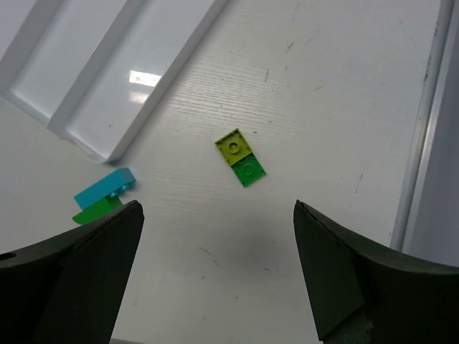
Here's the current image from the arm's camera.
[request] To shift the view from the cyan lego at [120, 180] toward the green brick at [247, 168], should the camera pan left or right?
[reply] right
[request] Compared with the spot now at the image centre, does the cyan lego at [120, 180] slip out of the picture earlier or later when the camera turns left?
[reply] later
